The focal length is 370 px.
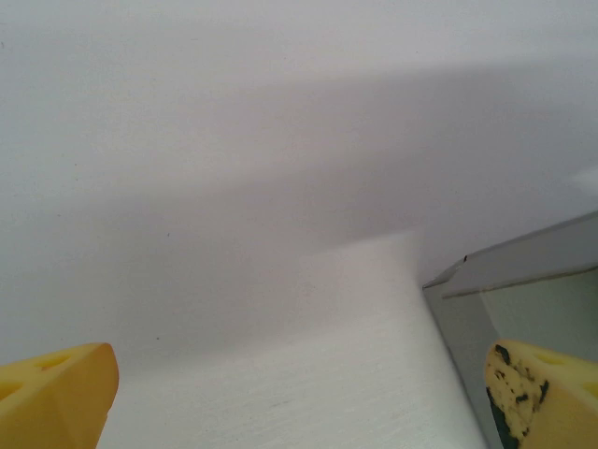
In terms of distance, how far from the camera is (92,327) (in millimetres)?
173

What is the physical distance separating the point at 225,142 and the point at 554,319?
229 mm

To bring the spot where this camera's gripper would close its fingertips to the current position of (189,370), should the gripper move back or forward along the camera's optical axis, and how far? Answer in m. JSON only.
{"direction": "forward", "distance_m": 0.083}

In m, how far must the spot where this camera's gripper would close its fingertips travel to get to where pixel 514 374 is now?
0.048

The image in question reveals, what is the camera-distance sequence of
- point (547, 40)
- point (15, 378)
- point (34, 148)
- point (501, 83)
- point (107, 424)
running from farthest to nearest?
point (547, 40)
point (501, 83)
point (34, 148)
point (107, 424)
point (15, 378)

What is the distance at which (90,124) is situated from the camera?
20.5 cm

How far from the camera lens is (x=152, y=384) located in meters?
0.171

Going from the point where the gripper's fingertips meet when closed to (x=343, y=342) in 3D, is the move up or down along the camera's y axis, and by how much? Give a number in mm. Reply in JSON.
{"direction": "down", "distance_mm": 29}

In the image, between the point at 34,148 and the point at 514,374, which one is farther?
the point at 34,148

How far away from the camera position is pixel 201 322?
0.184 m

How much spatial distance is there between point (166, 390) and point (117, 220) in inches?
3.50

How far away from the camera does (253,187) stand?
0.698ft

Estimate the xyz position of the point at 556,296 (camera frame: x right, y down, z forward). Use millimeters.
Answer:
(165, 46, 230)

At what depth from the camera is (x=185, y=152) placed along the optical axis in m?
0.211

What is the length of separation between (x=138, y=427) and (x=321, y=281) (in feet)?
0.367

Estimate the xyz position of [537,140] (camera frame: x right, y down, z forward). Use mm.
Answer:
(182, -63, 273)

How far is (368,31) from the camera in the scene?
0.893 feet

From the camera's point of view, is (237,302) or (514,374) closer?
(514,374)

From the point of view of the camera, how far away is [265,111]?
0.231m

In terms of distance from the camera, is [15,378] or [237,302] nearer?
[15,378]

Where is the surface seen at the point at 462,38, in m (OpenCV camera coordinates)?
(0.133, -0.149, 0.291)

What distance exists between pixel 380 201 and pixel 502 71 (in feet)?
0.546

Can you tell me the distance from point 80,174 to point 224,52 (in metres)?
0.118

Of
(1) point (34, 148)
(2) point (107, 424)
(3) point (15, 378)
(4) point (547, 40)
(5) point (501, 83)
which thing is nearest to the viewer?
(3) point (15, 378)

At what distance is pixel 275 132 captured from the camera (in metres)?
0.228

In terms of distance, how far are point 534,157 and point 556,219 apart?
0.048 metres

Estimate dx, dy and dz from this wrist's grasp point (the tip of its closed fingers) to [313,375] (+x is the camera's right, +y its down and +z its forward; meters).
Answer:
(0.007, 0.043, 0.094)
